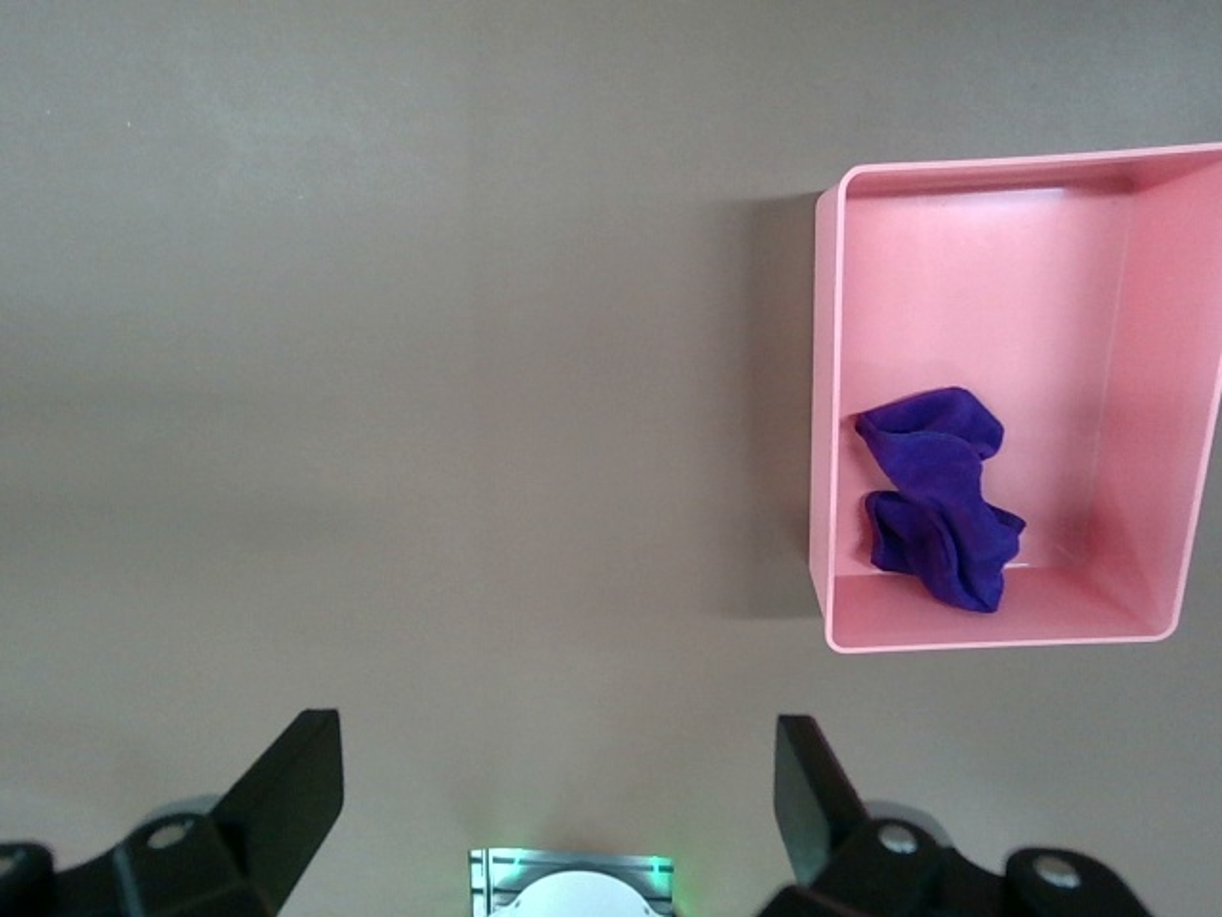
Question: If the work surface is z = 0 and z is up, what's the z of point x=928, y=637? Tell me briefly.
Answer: It's 96 mm up.

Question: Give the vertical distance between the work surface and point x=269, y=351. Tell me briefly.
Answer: Its height is 0 mm.

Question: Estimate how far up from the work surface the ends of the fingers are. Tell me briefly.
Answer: The tips are 420 mm up.

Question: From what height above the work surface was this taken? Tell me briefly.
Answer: It's 558 mm up.

